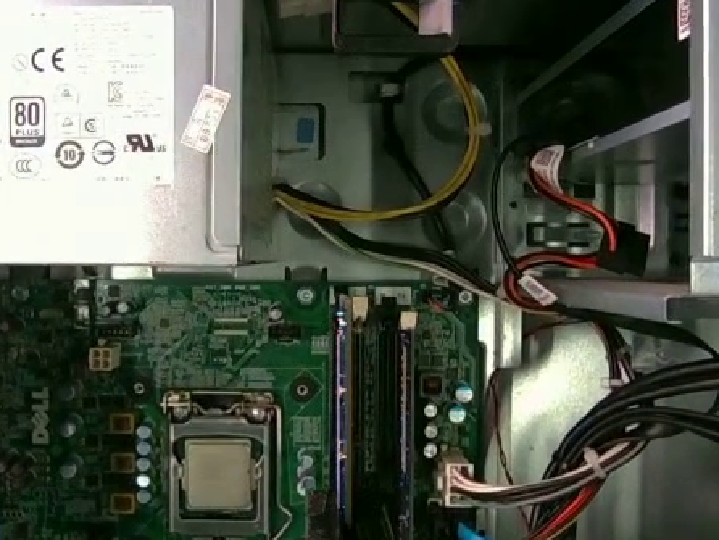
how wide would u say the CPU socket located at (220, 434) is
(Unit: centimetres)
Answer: 4.6 centimetres.
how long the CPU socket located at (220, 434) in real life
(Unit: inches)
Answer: 2.5 inches.
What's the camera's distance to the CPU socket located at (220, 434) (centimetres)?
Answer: 28.8 centimetres.
